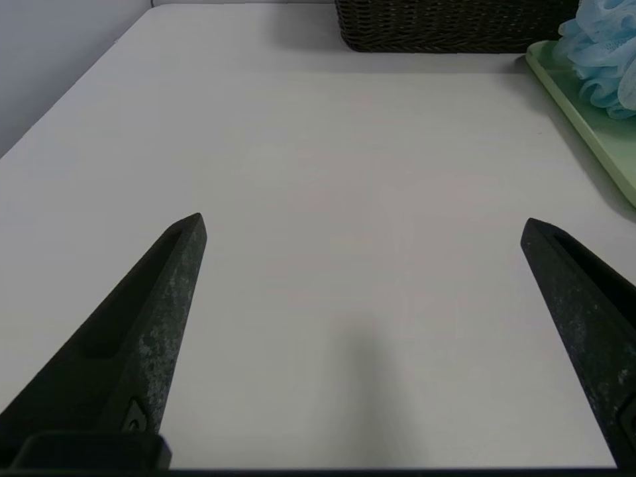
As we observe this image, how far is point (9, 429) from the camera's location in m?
0.06

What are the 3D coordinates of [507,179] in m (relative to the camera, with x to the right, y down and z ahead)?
(0.126, -0.039, 0.279)

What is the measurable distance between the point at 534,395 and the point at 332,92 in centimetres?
28.8

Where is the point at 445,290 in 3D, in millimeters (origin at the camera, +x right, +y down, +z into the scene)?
(65, 26, 215)

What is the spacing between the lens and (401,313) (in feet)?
0.68

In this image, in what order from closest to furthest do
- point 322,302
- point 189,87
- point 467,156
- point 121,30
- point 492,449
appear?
point 492,449 < point 322,302 < point 467,156 < point 189,87 < point 121,30

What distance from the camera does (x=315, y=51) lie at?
43.9 centimetres

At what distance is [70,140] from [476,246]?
30.1 centimetres

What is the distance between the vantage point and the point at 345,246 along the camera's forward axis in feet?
0.79

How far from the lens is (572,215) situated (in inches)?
9.94

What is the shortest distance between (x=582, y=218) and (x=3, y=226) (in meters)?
0.35

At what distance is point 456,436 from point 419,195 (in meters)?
0.15

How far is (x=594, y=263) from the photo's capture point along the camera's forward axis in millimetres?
98

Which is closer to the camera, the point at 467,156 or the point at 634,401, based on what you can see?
the point at 634,401

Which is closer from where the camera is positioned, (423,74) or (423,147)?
(423,147)

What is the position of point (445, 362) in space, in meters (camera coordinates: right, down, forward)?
(0.057, 0.055, 0.187)

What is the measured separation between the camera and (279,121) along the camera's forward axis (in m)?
0.34

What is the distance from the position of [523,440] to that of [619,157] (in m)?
0.23

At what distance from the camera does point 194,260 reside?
0.375 ft

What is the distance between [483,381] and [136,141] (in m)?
0.29

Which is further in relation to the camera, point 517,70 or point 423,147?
point 517,70

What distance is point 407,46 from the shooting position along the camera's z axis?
1.399ft

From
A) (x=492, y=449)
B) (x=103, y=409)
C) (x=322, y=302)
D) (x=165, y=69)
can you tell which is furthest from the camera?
(x=165, y=69)
